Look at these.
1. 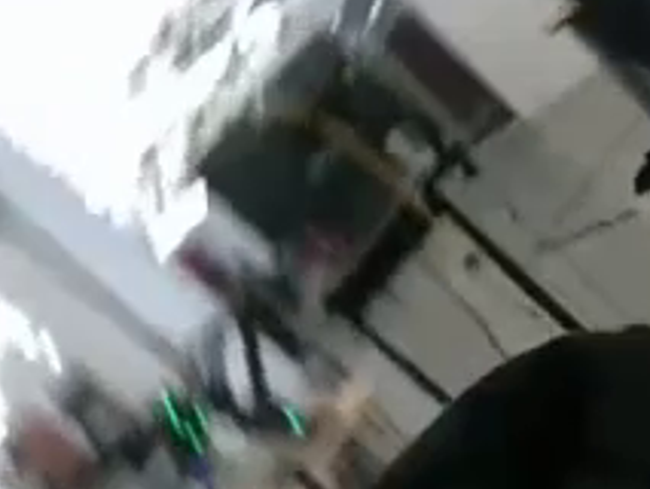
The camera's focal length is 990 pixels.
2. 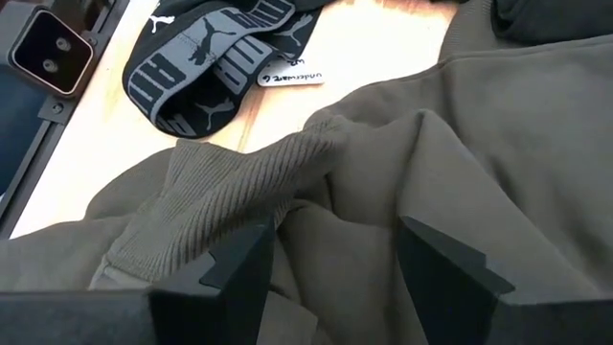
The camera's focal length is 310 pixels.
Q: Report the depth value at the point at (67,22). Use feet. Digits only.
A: 0.7
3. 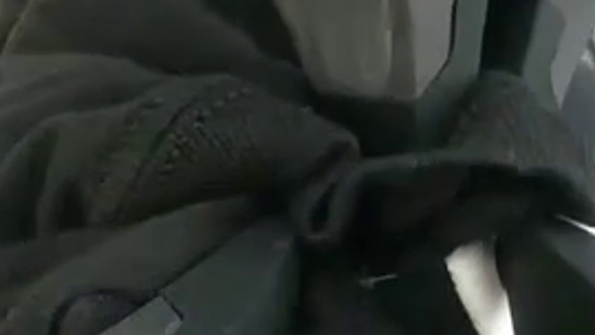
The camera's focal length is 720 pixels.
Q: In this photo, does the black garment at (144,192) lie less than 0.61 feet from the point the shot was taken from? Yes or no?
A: Yes.
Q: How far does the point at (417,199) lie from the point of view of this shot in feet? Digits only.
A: 0.3
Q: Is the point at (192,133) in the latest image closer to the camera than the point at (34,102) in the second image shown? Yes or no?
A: Yes.
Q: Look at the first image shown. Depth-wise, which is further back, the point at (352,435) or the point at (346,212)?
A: point at (346,212)
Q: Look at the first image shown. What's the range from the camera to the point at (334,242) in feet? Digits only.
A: 11.0
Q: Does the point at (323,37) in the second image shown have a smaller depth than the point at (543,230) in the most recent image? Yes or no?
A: No.
